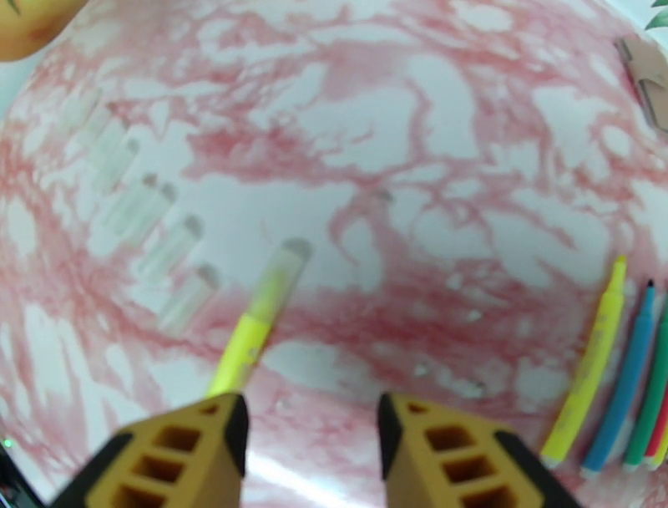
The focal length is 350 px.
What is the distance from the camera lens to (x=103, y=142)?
218mm

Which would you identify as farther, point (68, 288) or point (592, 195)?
point (68, 288)

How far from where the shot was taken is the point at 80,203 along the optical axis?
208 mm

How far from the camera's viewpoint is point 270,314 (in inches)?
6.38

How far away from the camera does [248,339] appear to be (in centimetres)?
15.5

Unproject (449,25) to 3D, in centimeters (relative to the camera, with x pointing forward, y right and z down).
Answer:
(19.8, 9.5, -15.4)

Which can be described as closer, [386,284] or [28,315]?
[386,284]

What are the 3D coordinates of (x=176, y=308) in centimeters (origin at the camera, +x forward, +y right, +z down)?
(17.4, -7.5, 3.6)

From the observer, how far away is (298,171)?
0.18 metres

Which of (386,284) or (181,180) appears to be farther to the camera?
(181,180)

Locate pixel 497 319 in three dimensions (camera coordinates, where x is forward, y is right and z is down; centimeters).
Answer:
(15.1, 8.9, 3.9)

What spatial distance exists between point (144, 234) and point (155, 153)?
0.180ft

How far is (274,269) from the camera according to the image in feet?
0.57

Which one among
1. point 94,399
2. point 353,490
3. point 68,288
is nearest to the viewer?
point 353,490

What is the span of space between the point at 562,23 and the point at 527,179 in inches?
6.98

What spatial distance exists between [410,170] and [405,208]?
0.02 m

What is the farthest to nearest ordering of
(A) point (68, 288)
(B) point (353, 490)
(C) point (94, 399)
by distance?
(A) point (68, 288)
(C) point (94, 399)
(B) point (353, 490)

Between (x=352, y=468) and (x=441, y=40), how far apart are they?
0.26 meters

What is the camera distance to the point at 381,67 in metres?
0.20

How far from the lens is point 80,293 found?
0.624ft

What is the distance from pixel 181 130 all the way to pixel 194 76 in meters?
0.05

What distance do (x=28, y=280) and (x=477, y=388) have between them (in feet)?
1.05

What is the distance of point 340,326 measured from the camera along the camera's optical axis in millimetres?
163
